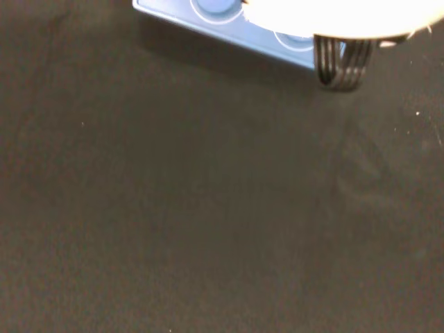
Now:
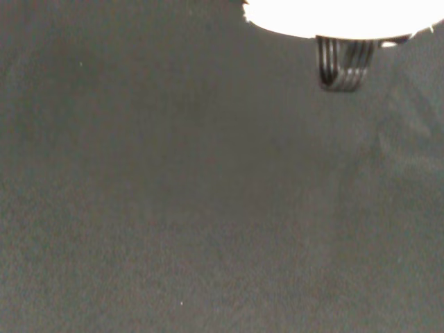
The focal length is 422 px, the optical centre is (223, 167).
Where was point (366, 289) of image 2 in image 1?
[333, 312]
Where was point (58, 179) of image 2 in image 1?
[62, 222]
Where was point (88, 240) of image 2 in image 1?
[87, 275]
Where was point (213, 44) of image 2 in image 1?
[194, 104]
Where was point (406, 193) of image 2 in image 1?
[363, 226]
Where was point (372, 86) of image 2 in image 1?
[329, 136]
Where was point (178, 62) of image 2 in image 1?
[165, 119]
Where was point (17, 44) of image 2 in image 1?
[28, 108]
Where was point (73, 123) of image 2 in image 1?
[75, 174]
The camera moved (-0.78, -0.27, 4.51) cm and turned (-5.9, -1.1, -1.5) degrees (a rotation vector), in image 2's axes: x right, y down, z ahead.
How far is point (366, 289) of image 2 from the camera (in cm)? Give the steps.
Same point in image 1: (333, 312)
Lens distortion: small
Without the rotation = (333, 312) rotated by (5.9, 1.1, 1.5) degrees = (335, 268)
Shift in x = 335 - 366 = -31 px
Pixels from centre = 335 - 223 = 112 px
Depth = (focal length * move right - pixels from centre * move ahead) / shift = (422 * (-0.78) - 112 * 4.51) / (-31) = (-329.16 - 505.12) / (-31) = -834.28 / (-31) = 26.9 cm
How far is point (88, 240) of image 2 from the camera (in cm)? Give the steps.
Same point in image 1: (87, 275)
Lens distortion: small
Without the rotation = (87, 275) rotated by (5.9, 1.1, 1.5) degrees = (96, 226)
Shift in y = 226 - 240 = -14 px
Pixels from centre = 226 - 167 = 59 px
Depth = (focal length * move down - pixels from centre * move ahead) / shift = (422 * (-0.27) - 59 * 4.51) / (-14) = (-113.94 - 266.09) / (-14) = -380.03 / (-14) = 27.1 cm
